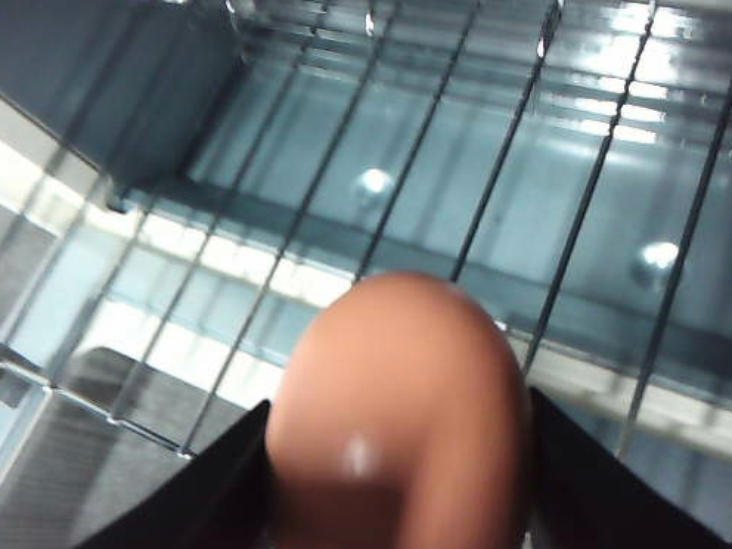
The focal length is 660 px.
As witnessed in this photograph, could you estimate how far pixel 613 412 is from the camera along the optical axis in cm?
16.8

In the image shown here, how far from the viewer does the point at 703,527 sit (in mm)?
75

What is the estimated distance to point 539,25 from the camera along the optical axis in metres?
0.212

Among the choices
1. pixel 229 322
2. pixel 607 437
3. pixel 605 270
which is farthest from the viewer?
pixel 229 322

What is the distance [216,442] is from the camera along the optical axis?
10.4cm

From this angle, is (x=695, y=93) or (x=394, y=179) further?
(x=394, y=179)

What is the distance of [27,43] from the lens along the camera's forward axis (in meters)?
0.197

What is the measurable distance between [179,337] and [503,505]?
163mm

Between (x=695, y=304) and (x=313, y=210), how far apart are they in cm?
12.6

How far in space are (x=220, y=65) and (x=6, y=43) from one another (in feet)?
0.274

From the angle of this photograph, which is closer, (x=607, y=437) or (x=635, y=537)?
(x=635, y=537)

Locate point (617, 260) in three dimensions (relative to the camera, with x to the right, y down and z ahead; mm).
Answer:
(76, -4, 198)

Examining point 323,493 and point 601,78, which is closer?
point 323,493

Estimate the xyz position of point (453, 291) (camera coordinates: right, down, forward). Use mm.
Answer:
(14, 3, 105)

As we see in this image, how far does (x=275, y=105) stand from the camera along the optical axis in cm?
25.8

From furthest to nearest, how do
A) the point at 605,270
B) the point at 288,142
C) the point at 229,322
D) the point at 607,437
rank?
the point at 288,142, the point at 229,322, the point at 605,270, the point at 607,437

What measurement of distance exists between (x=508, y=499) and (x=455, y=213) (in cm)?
14.3

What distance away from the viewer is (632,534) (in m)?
0.075

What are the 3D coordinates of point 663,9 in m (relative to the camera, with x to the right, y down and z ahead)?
(0.089, -0.080, 0.195)

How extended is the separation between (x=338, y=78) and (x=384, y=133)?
0.033 m

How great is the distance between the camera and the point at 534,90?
22.0 centimetres

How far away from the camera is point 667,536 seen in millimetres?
74

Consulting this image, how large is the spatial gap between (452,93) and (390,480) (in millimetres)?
179
